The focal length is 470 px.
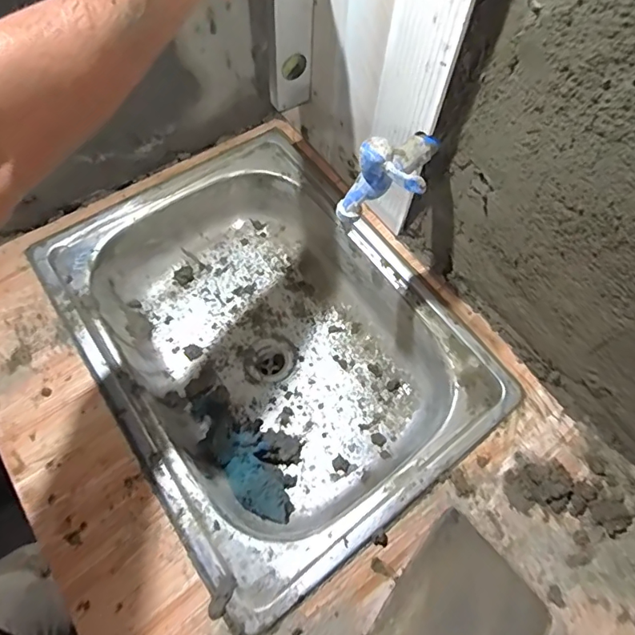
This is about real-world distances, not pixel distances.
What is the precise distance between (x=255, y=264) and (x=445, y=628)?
1.820 ft

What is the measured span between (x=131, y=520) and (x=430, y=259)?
46.4cm

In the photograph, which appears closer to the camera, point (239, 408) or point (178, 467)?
point (178, 467)

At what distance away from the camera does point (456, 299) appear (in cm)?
61.1

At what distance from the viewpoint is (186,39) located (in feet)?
1.895

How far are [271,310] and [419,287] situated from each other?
25.3cm

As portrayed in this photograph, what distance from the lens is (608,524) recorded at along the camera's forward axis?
0.489 metres

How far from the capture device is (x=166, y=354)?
713mm

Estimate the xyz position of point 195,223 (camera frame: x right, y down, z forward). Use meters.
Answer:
(-0.190, -0.150, 0.739)

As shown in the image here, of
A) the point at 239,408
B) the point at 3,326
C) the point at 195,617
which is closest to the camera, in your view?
the point at 195,617

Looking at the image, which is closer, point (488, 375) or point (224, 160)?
point (488, 375)

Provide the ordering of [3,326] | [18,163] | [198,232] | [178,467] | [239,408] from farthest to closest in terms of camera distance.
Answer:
[198,232] > [239,408] > [3,326] > [178,467] > [18,163]

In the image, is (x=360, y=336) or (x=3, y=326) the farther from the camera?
(x=360, y=336)

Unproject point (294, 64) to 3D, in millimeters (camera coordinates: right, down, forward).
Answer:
(-29, -323, 580)

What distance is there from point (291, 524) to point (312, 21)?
0.607 m

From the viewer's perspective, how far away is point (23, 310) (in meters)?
0.599

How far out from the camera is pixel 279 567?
19.16 inches

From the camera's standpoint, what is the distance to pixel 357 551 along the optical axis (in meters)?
0.486

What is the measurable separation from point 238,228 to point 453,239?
374mm

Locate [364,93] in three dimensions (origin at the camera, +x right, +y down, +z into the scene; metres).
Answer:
(0.055, -0.260, 0.525)

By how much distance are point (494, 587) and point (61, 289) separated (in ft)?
1.922

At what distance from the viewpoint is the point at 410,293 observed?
616 millimetres

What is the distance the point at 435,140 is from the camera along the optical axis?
0.484m
